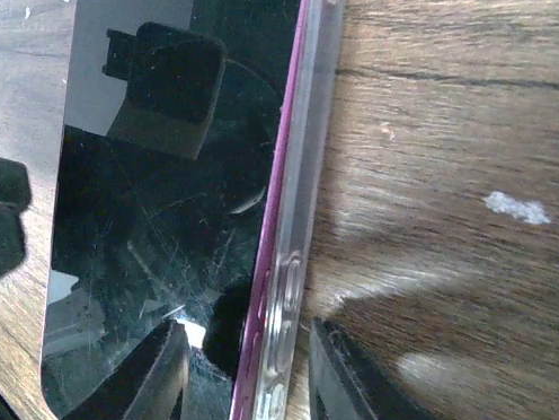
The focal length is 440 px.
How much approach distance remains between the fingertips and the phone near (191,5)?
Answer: 1.4 inches
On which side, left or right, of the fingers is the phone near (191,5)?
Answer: Left
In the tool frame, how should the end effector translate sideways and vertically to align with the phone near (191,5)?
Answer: Left: 0.5 inches, up: 2.6 inches
